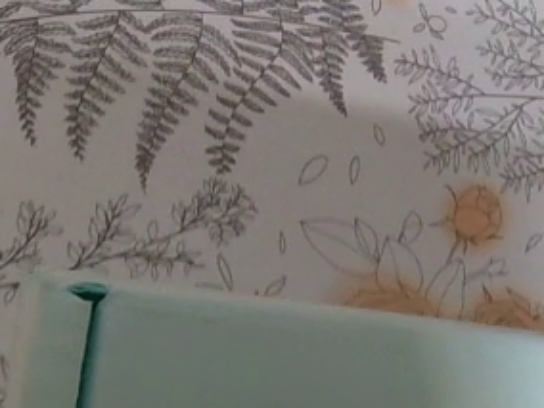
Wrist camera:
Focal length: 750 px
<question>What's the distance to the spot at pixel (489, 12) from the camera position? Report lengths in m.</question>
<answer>Roughly 0.264 metres from the viewpoint.</answer>
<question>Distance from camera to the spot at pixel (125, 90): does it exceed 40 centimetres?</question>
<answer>Nope.</answer>
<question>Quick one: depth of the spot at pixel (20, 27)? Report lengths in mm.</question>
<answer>194 millimetres.</answer>
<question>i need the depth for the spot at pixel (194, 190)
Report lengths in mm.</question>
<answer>The depth is 201 millimetres.</answer>
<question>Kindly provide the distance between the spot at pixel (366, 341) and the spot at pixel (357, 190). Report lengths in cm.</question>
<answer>The distance is about 12.4 centimetres.</answer>
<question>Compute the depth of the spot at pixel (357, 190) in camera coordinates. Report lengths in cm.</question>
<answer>Close to 22.2 centimetres.</answer>
